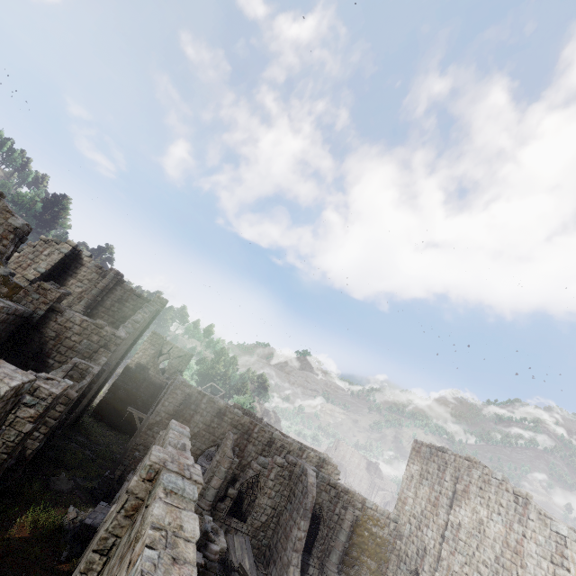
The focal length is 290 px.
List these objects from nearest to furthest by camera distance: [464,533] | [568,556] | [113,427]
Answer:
[568,556], [464,533], [113,427]

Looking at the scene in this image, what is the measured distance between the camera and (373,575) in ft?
68.0

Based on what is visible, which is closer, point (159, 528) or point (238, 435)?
point (159, 528)

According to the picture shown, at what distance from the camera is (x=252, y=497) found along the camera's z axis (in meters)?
22.6

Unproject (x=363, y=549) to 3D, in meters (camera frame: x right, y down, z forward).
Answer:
(5.46, 18.98, 20.91)

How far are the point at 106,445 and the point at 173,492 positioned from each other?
25703 mm

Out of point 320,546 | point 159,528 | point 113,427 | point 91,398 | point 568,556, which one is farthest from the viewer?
point 113,427

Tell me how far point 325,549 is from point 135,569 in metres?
23.0

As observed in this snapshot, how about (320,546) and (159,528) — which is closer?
(159,528)

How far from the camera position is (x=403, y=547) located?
70.3 feet

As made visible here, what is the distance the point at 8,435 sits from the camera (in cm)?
894

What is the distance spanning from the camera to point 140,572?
3025mm

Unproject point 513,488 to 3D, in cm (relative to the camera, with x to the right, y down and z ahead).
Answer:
(1385, 1230, 1769)

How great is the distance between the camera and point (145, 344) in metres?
34.7

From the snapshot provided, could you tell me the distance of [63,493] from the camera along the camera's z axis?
15.2 meters

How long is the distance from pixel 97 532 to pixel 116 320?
64.7 ft

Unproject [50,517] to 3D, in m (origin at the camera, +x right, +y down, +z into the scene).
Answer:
(-10.79, 10.46, 13.10)

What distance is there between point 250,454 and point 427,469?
14.3m

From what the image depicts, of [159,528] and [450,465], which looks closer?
[159,528]

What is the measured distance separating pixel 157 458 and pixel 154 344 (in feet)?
105

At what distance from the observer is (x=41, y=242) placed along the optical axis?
86.7 feet

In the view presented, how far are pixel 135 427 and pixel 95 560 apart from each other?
106ft

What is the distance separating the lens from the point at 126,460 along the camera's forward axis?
2016 centimetres
